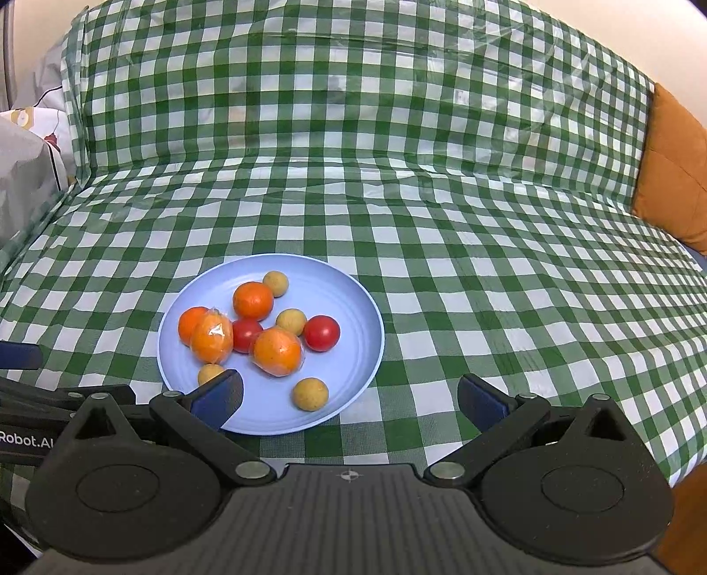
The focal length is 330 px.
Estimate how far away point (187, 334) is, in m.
0.264
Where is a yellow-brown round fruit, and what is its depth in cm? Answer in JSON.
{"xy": [276, 280], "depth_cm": 32.4}
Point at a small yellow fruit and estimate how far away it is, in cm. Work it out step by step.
Pixel: (290, 320)
Opposite edges: (280, 313), (304, 326)
Size in pixels = √((304 - 280)² + (326 - 313)²) = 27 px
Real size ≈ 2.5 cm
Depth = focal length × real size / size in pixels = 330 × 2.5 / 27 = 30.6 cm
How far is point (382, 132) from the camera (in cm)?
58.5
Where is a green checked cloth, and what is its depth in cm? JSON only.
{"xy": [450, 152], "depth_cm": 61.1}
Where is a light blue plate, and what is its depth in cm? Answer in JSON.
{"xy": [320, 288], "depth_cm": 33.9}
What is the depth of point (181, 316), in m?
0.273
